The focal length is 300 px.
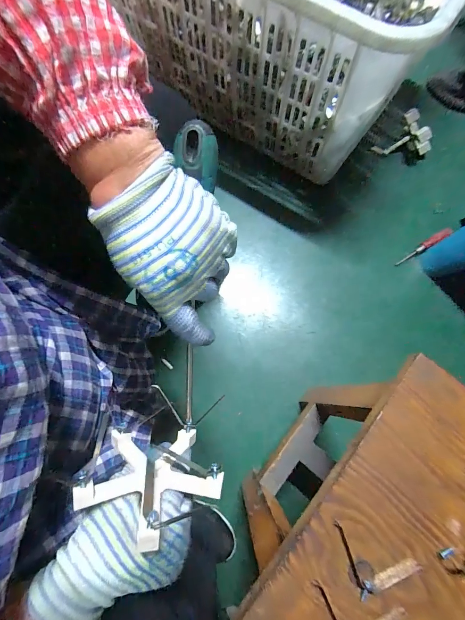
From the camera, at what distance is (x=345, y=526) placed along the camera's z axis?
0.257m

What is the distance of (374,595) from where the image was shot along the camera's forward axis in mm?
246

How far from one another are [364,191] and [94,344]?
776 mm

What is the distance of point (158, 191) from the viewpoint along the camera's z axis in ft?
0.678

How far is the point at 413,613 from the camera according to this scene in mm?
241

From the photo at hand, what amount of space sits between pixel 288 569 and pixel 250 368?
451 millimetres

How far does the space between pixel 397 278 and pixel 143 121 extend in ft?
2.475

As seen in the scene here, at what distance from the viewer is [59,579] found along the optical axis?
8.47 inches

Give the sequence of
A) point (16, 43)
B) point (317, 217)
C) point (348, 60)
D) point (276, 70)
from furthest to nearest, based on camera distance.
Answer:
point (317, 217) > point (276, 70) > point (348, 60) > point (16, 43)

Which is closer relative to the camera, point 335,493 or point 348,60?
point 335,493

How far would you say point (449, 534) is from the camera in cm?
25.7

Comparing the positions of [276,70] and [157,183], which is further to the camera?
[276,70]

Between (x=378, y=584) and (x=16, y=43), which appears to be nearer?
(x=16, y=43)

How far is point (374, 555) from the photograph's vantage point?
251 millimetres

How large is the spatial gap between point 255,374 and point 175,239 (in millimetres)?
526

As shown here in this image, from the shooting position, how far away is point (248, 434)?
0.642 meters

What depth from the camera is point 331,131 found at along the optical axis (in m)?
0.659

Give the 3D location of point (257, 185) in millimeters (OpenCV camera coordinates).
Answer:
(68, -332, 797)

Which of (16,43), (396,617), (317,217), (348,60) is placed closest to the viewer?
(16,43)

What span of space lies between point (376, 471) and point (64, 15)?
396mm

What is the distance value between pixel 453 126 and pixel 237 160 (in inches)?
25.27

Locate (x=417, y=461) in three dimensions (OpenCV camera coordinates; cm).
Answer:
(16.9, 13.9, 27.2)

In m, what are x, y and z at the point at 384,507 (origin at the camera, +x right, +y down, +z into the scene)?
(0.133, 0.173, 0.261)
